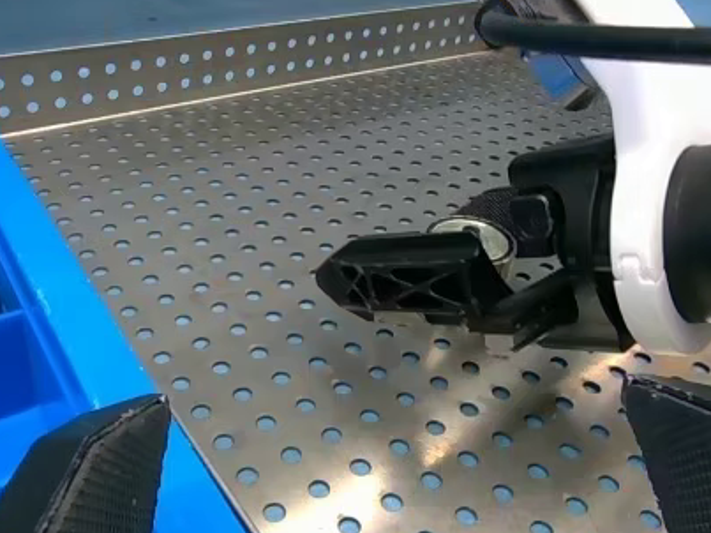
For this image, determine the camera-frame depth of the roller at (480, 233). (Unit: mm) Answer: around 220 mm
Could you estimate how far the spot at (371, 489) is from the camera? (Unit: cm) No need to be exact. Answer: around 20 cm
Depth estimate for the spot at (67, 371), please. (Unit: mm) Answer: around 146 mm
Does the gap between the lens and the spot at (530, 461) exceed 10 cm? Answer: yes
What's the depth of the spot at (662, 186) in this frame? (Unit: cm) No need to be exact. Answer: around 17 cm
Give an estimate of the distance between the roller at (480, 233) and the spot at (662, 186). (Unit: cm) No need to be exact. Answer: around 6 cm
